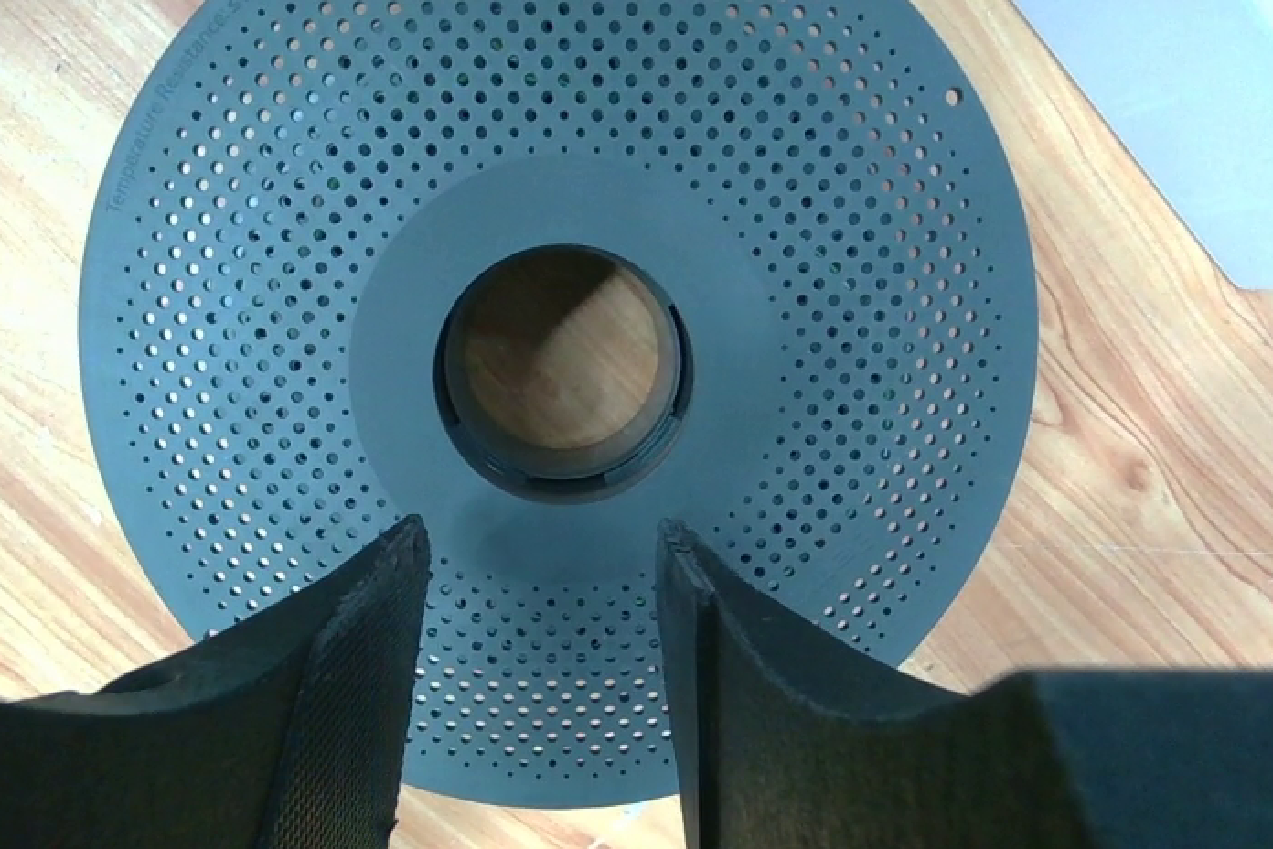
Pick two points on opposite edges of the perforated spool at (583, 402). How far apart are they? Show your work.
Real size ≈ 19.8 cm
Opposite edges: (86, 402), (1028, 402)
Size in pixels = 1028 - 86 = 942 px
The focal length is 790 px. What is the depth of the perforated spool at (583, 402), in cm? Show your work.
Distance = focal length * real size / size in pixels = 790 * 19.8 / 942 = 16.6 cm
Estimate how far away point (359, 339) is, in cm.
16.1
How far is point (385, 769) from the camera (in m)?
0.110
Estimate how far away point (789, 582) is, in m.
0.173
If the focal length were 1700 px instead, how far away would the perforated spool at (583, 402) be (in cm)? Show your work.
Distance = focal length * real size / size in pixels = 1700 * 19.8 / 942 = 35.7 cm
